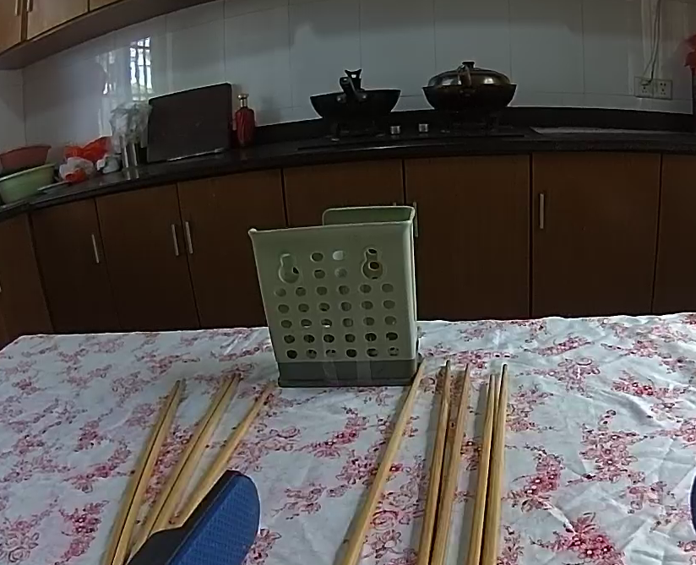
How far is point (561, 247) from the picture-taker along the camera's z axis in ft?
4.91

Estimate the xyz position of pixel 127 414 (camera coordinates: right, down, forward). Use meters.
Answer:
(-0.211, 0.115, 0.446)

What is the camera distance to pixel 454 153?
1480 millimetres

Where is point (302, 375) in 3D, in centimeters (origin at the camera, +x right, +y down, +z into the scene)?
(-4.2, 8.1, 46.0)

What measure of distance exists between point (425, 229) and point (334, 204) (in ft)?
0.95

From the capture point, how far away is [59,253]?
185.5 cm

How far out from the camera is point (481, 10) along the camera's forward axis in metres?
1.83

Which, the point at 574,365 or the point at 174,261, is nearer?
the point at 574,365

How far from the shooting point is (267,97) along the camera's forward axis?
82.59 inches

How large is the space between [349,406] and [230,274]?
137.6 centimetres

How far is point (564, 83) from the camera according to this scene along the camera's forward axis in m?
1.84

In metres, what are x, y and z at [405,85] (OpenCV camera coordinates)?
(0.200, -0.785, 1.975)

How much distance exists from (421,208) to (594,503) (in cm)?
133.3

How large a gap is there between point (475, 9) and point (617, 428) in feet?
6.35

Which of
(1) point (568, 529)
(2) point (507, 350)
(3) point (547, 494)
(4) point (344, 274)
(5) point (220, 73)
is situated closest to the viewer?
(1) point (568, 529)

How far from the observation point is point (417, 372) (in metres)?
0.45

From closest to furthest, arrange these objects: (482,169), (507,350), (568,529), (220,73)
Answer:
(568,529) → (507,350) → (482,169) → (220,73)

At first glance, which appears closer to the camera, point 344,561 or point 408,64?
point 344,561

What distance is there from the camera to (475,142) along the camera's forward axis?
1463mm

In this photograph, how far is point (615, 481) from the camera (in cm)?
27.8

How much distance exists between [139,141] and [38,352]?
1809 millimetres

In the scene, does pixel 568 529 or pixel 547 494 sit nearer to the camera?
pixel 568 529

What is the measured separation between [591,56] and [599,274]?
957mm
